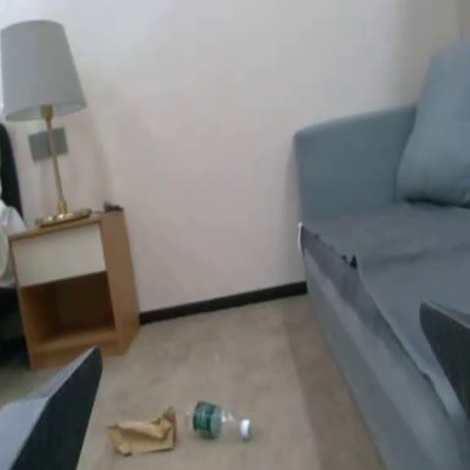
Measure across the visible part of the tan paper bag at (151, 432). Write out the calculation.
Physical size: about 16.6 cm
Edge pixels: (113, 444), (176, 426)
Size in pixels = sqrt((176 - 113)^2 + (444 - 426)^2) = 66 px
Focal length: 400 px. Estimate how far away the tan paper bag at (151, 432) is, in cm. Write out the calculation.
Distance = focal length * physical size / size in pixels = 400 * 16.6 / 66 = 100.6 cm
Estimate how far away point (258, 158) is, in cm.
181.6
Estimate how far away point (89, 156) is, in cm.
183.9
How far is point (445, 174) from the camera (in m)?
1.212
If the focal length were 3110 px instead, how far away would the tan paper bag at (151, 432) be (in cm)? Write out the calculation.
Distance = focal length * physical size / size in pixels = 3110 * 16.6 / 66 = 782.2 cm
